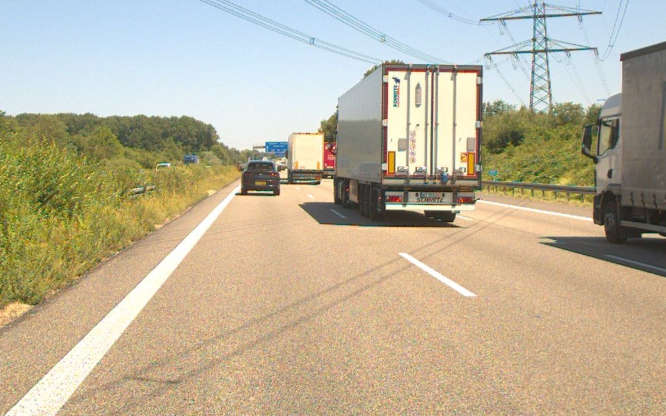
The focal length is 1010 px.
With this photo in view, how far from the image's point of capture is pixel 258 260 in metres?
16.3

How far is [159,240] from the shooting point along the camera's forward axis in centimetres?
1982

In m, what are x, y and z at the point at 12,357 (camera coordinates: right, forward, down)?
(-2.53, 7.92, 1.13)

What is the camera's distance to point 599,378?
7.42 meters

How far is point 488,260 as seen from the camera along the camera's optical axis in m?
16.9

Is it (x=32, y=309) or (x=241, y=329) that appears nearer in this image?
(x=241, y=329)

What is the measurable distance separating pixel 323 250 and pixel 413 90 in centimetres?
754

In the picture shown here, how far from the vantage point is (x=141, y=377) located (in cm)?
728

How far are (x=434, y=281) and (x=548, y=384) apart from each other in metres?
6.16

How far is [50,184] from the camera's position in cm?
1630

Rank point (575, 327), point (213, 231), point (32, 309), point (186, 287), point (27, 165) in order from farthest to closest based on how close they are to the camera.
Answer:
point (213, 231)
point (27, 165)
point (186, 287)
point (32, 309)
point (575, 327)

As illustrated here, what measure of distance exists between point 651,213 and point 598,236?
3042 millimetres

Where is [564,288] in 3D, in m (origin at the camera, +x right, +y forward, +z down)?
(2.95, 13.10, 0.97)

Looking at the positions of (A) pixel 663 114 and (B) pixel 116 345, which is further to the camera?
(A) pixel 663 114

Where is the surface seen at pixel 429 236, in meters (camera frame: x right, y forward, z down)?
(2.07, 21.88, 0.58)

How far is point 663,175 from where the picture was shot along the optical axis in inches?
734

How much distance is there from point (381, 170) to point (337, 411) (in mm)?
20207

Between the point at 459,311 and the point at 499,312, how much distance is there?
0.42 meters

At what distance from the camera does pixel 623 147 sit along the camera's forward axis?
21.1 meters

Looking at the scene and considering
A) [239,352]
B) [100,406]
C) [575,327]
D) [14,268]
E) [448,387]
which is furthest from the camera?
[14,268]

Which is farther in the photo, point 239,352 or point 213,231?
point 213,231

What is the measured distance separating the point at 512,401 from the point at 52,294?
21.9ft

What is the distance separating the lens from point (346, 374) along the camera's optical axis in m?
7.43
